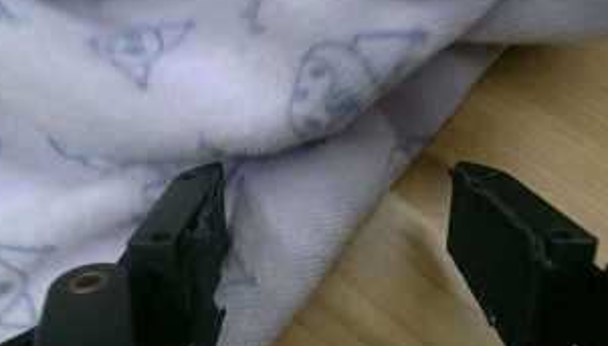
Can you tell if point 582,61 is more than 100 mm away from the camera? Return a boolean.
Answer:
true
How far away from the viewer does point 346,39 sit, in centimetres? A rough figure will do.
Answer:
approximately 9 cm
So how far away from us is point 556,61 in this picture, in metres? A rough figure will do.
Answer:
approximately 0.14 m
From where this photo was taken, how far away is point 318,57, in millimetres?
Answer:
approximately 87 mm
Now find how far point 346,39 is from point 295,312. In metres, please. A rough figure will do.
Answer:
approximately 0.06 m
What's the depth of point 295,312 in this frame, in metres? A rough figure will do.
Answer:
approximately 0.10 m
